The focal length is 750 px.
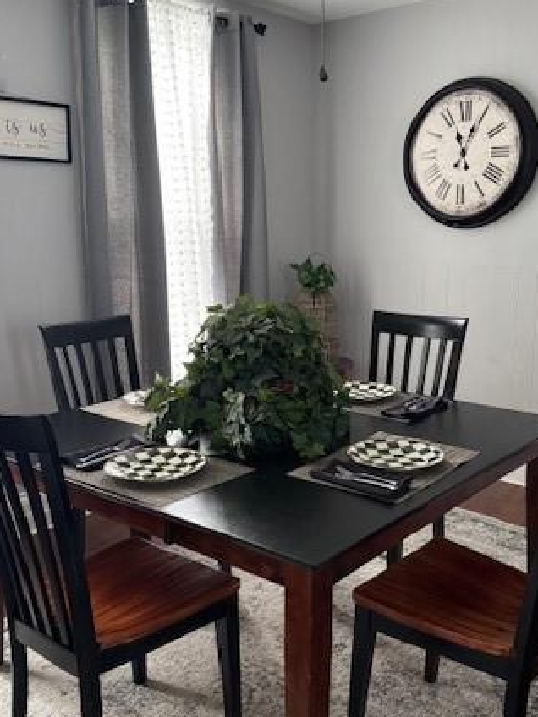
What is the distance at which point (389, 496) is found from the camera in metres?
1.69

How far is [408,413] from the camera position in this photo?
93.2 inches

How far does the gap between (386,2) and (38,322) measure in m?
2.45

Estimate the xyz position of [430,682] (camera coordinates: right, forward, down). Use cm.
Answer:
(48, 222, 96)

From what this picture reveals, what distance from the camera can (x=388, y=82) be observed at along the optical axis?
411cm

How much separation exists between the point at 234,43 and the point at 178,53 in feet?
0.99

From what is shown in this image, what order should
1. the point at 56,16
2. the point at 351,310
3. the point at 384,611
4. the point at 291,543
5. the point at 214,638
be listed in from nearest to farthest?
the point at 291,543 → the point at 384,611 → the point at 214,638 → the point at 56,16 → the point at 351,310

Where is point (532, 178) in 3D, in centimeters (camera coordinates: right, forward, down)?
(127, 358, -87)

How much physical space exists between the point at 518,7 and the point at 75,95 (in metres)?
2.13

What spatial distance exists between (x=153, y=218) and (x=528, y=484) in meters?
2.06

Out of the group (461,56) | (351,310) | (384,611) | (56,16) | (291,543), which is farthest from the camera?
(351,310)

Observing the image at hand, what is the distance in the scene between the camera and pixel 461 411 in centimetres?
245

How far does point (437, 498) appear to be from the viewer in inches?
68.4

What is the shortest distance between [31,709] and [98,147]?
86.1 inches

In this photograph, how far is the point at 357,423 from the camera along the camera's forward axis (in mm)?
2340

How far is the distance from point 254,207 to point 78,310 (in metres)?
1.14

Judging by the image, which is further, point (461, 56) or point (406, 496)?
point (461, 56)

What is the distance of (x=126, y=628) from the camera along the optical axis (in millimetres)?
1722

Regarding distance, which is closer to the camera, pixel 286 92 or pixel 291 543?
pixel 291 543

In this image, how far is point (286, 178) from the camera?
4.38 meters

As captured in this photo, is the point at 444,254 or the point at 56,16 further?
the point at 444,254

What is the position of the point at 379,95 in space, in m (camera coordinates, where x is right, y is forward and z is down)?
(0.62, 4.16, -1.47)

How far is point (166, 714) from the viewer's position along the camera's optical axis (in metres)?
2.11
